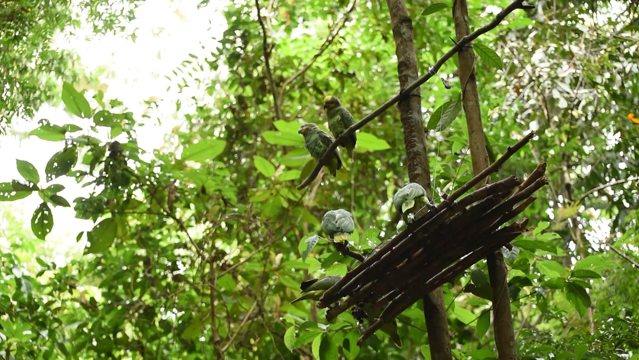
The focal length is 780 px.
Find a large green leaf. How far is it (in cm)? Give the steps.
Pixel: (203, 150)
Edges: (182, 155), (225, 144)
Size in the image = sqrt((225 - 182)**2 + (155 - 144)**2) = 44 px
Actual size ~ 26.3 cm
Depth = focal length * actual size / size in the image = 780 * 26.3 / 44 = 466.2 cm
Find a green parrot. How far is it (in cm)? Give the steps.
Pixel: (340, 122)
Edges: (328, 96), (352, 157)
Size in the image = sqrt((352 - 328)**2 + (157 - 96)**2) = 66 px
Actual size ~ 32.2 cm
Depth = focal length * actual size / size in the image = 780 * 32.2 / 66 = 380.5 cm
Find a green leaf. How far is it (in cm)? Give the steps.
Pixel: (535, 245)
Edges: (512, 242), (556, 248)
Size in the image = sqrt((556 - 512)**2 + (248 - 242)**2) = 44 px
Actual size ~ 18.7 cm
Depth = focal length * actual size / size in the image = 780 * 18.7 / 44 = 331.5 cm
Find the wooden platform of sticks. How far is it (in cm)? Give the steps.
Pixel: (438, 246)
Edges: (327, 319), (543, 169)
Size in the image = sqrt((543 - 327)**2 + (319 - 169)**2) = 263 px
Actual size ~ 100.2 cm
Depth = focal length * actual size / size in the image = 780 * 100.2 / 263 = 297.2 cm
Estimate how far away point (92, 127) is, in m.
4.364
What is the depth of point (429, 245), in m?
2.931
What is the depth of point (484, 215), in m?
2.885
